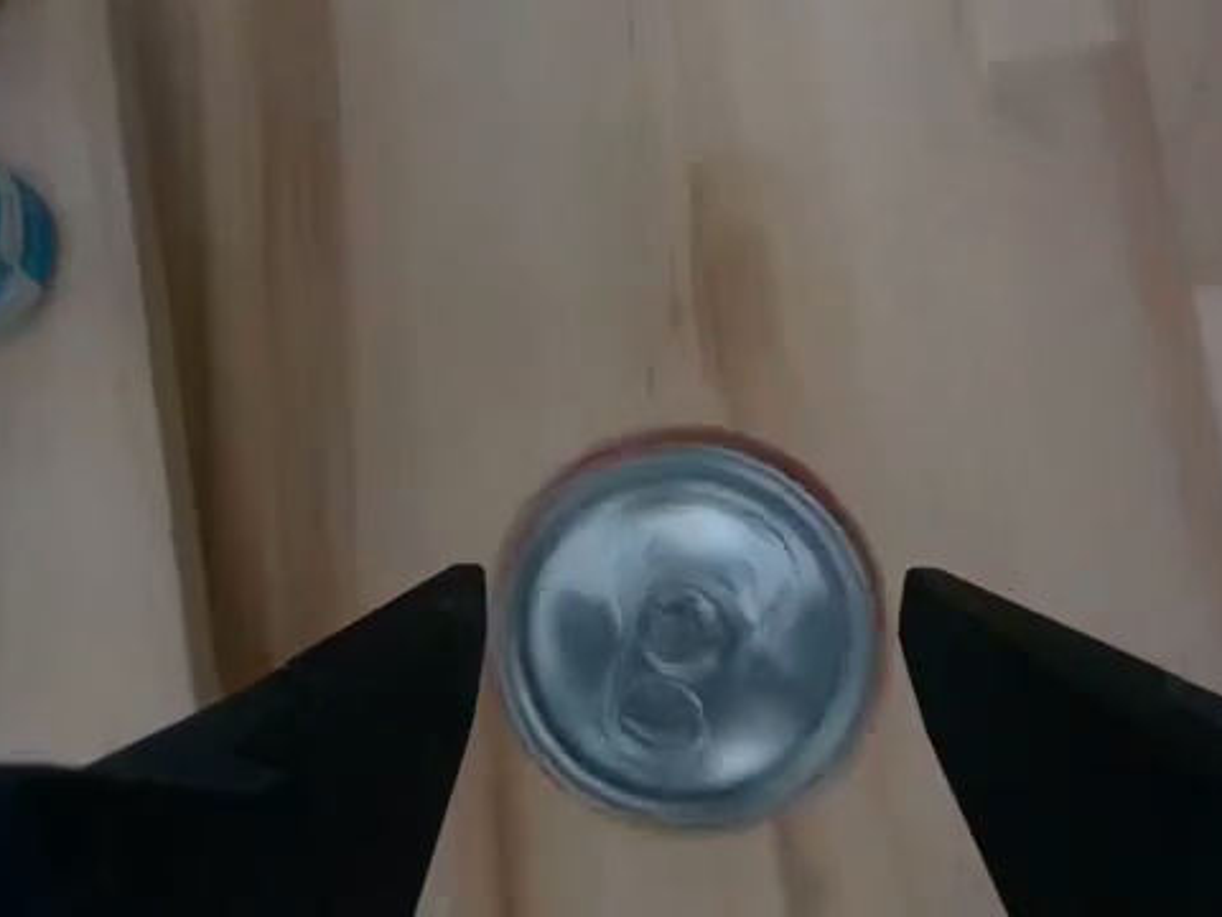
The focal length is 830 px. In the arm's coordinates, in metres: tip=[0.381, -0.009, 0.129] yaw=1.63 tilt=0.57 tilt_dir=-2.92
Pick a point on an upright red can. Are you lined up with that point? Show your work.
Upright red can: at (693, 632)
Going straight down, the gripper lands at: (703, 612)
Gap right in the image ≈ -0.001 m
Gap up in the image ≈ -0.003 m
Image right, in the arm's axes = (cos(yaw), sin(yaw)) = (cos(1.63), sin(1.63)) = (-0.059, 0.998)
Image up, in the arm's axes = (-sin(yaw), cos(yaw)) = (-0.998, -0.059)
Move = gap right × image right + gap up × image up = -0.001 × (-0.059, 0.998) + (-0.003) × (-0.998, -0.059) = (0.003, -0.001) m
Target = tip + move = (0.381, -0.009) + (0.003, -0.001) = (0.384, -0.010) m
Distance to move = √(0.003² + (-0.001)²) = 0.003 m
Lined up (within 0.02 m)? 0.003 < 0.02, so yes
